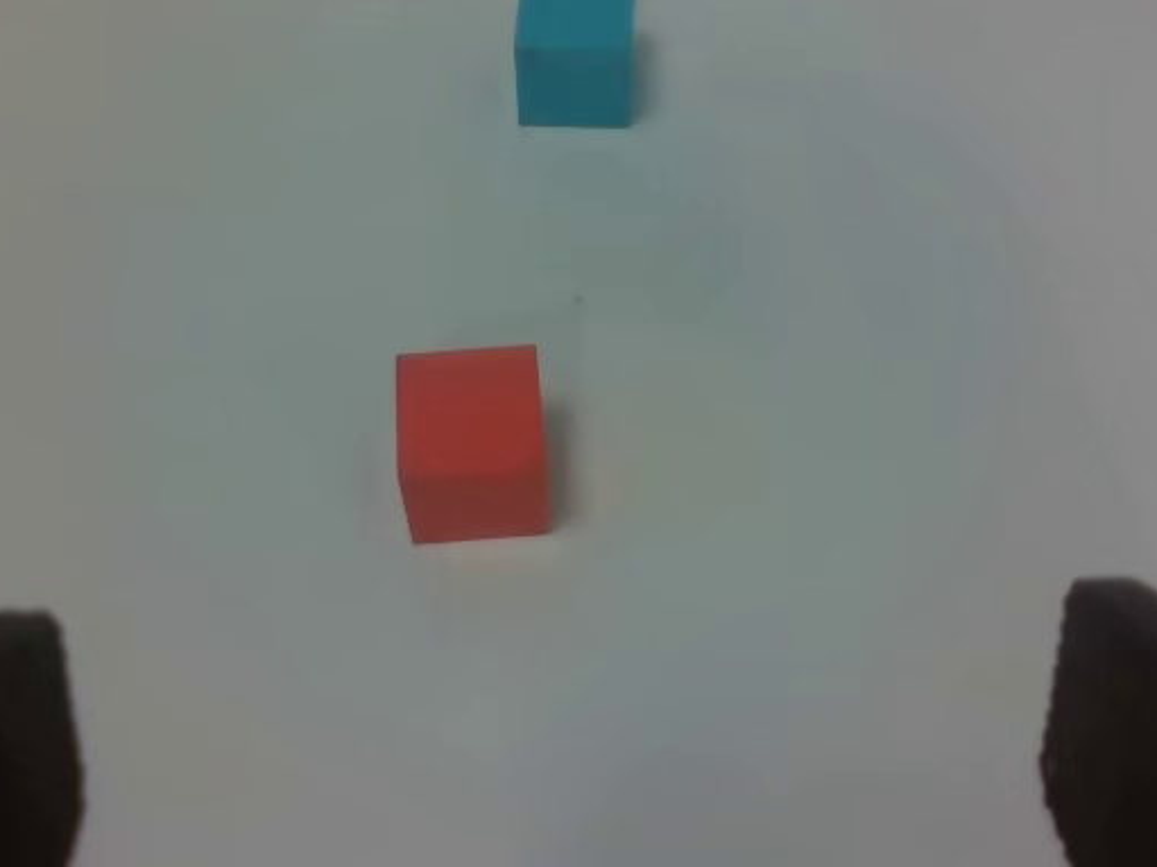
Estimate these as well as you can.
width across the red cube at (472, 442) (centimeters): 4.0
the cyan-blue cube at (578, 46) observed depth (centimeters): 45.7
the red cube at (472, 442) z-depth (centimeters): 36.5
